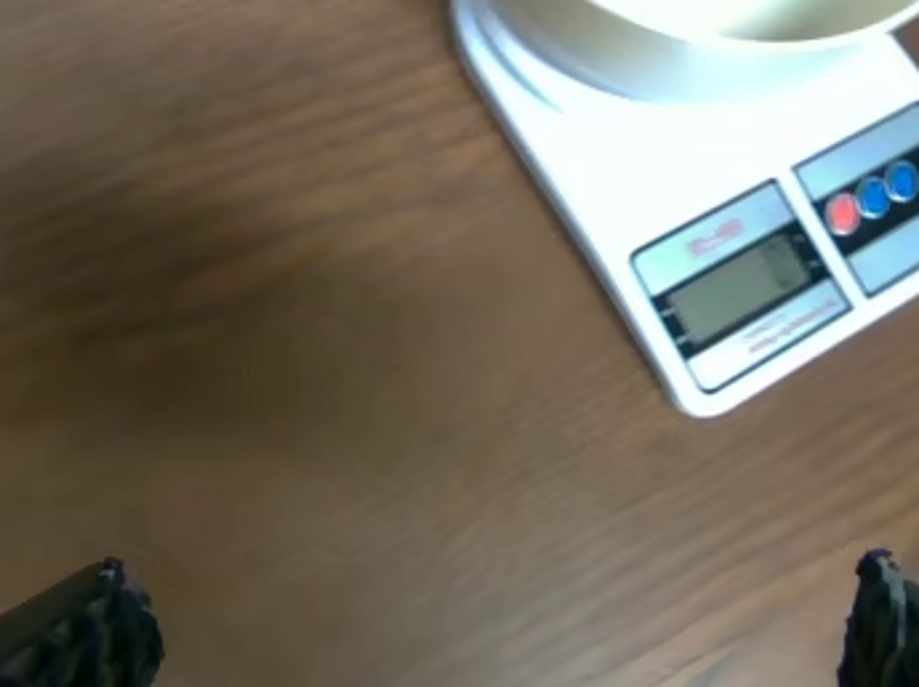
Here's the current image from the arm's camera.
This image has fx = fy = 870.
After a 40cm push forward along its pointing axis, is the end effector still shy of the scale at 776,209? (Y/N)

N

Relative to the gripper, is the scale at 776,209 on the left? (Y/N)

N

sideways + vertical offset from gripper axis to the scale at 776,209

9.6cm to the right / 2.9cm down

